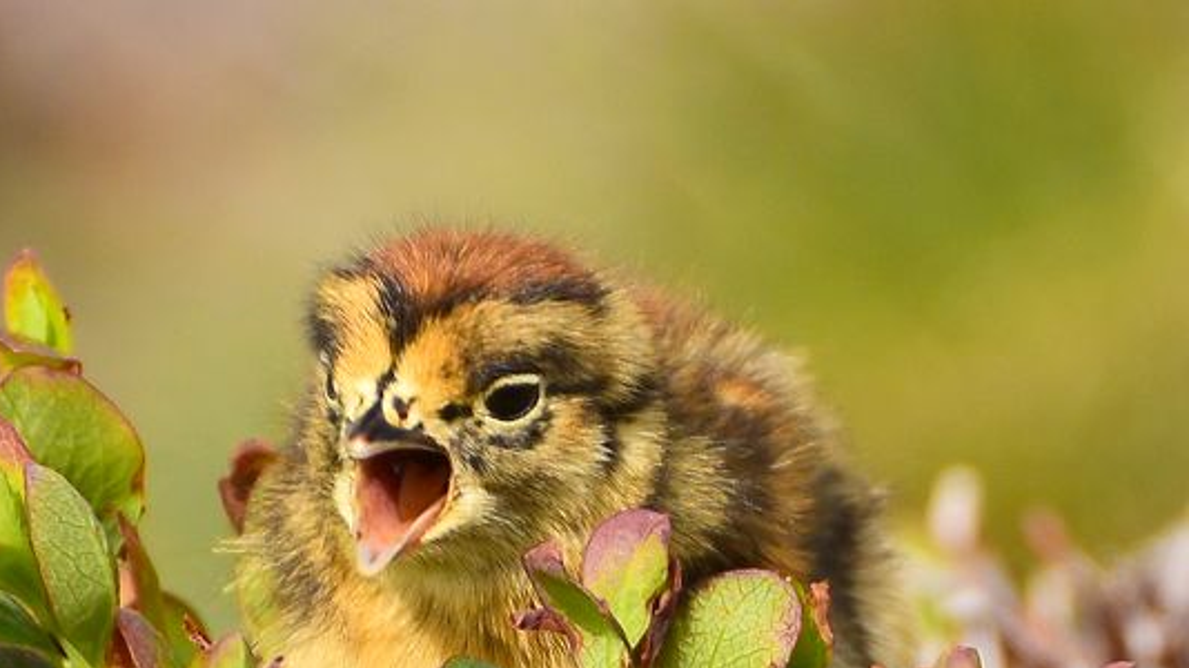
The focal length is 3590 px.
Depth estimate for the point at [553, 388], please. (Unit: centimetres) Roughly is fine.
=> 34
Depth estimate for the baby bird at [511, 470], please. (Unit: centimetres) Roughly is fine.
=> 33
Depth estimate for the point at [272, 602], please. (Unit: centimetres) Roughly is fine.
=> 35
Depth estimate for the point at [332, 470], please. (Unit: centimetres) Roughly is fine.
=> 34
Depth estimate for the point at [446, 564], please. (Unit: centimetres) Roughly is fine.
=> 34
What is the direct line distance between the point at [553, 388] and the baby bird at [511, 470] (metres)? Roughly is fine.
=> 0.01
